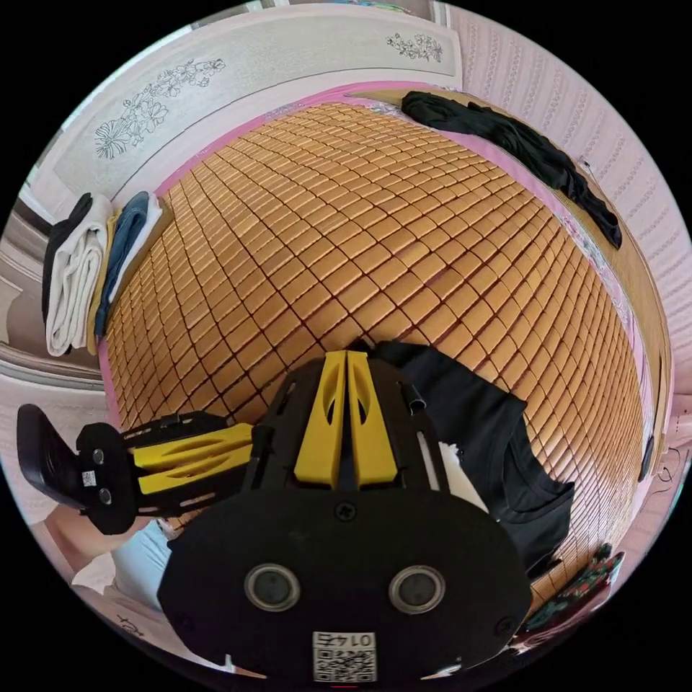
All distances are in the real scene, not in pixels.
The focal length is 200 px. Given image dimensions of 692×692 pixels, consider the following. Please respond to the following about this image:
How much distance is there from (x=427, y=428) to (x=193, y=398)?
214mm

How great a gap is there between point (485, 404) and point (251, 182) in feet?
1.363

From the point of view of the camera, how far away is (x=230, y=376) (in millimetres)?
170

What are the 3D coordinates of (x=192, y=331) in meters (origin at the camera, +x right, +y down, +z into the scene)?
(-0.171, -0.023, 0.184)

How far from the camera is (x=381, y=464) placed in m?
0.060

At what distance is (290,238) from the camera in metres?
0.191

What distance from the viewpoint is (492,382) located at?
14.8cm

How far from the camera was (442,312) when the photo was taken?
161mm

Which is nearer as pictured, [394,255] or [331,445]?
[331,445]

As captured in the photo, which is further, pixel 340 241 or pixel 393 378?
pixel 340 241

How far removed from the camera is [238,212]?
212 millimetres

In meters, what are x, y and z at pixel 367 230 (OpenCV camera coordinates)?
(0.021, -0.125, 0.183)

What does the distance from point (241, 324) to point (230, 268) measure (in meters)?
0.075

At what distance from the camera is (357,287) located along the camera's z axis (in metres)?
0.173

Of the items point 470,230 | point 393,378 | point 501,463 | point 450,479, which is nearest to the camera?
point 450,479

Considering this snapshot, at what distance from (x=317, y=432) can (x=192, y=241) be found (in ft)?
1.054

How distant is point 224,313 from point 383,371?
0.174m

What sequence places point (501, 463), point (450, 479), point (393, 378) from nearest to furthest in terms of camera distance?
point (450, 479) < point (393, 378) < point (501, 463)

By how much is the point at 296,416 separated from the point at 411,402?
0.047 meters

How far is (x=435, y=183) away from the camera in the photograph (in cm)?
19.1

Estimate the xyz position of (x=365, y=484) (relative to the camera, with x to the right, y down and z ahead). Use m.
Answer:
(0.006, 0.042, 0.056)

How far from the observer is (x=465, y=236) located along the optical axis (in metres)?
0.174

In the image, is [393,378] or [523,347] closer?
[393,378]
